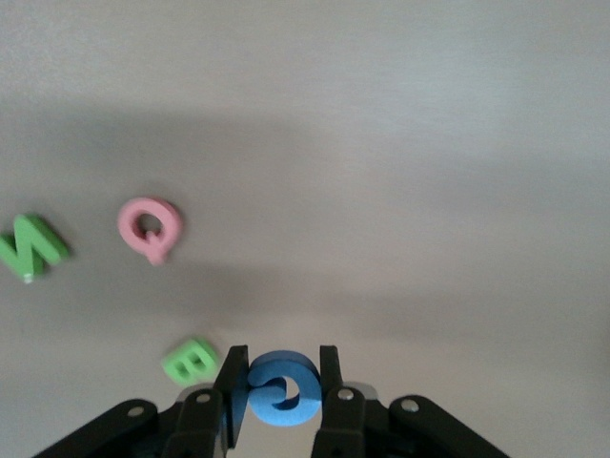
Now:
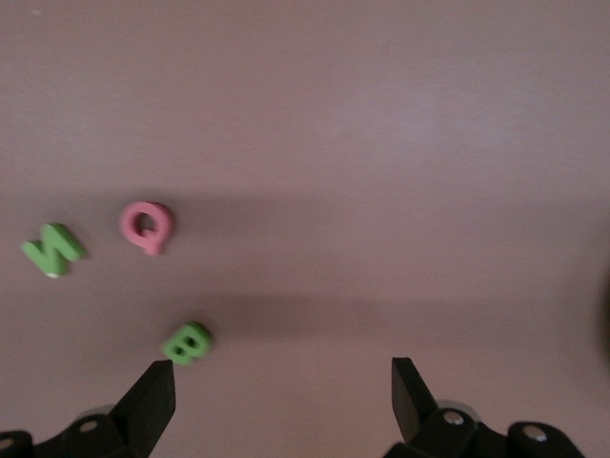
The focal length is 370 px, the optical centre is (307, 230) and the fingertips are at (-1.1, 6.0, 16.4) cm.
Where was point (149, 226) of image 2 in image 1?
[153, 227]
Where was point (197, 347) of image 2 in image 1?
[204, 368]
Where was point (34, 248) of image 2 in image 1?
[5, 245]
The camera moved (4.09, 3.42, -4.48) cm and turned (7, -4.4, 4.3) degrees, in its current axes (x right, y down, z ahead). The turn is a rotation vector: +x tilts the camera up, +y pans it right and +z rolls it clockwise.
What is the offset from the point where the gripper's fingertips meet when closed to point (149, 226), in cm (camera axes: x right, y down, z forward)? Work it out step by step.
In image 1: (153, 227)
Lens distortion: small
With the camera's turn undone = (153, 227) rotated by (-7, 4.4, -4.3) degrees = (186, 282)
Shift in y = 282 - 226 = 56 px
Pixels from centre = 282 - 230 = 52 px
Depth = (focal length * move down - pixels from centre * move ahead) / shift = (370 * 3.42 - 52 * (-4.48)) / 56 = (1265.4 - (-232.96)) / 56 = 1498.36 / 56 = 26.8 cm
Right of the camera = (x - centre x) * depth / focal length = (149 - 307) * 26.8 / 370 = -11.4 cm
Down from the camera = (y - centre y) * depth / focal length = (226 - 230) * 26.8 / 370 = -0.3 cm
From the fingertips = (right, down, depth) - fingertips = (-11.4, -0.3, 26.8) - (-1.1, 6.0, 16.4) = (-10.3, -6.3, 10.4) cm
Between the fingers? no
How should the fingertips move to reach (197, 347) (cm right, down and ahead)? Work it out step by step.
In image 1: (204, 368)
Lens distortion: small
With the camera's turn undone = (204, 368) rotated by (-7, 4.4, -4.3) degrees = (242, 426)
Shift in y = 426 - 347 = 79 px
Pixels from centre = 426 - 230 = 196 px
Depth = (focal length * move down - pixels from centre * move ahead) / shift = (370 * 3.42 - 196 * (-4.48)) / 79 = (1265.4 - (-878.08)) / 79 = 2143.48 / 79 = 27.1 cm
Right of the camera = (x - centre x) * depth / focal length = (197 - 307) * 27.1 / 370 = -8.1 cm
Down from the camera = (y - centre y) * depth / focal length = (347 - 230) * 27.1 / 370 = 8.6 cm
From the fingertips = (right, down, depth) - fingertips = (-8.1, 8.6, 27.1) - (-1.1, 6.0, 16.4) = (-7.0, 2.6, 10.7) cm
Between the fingers? no
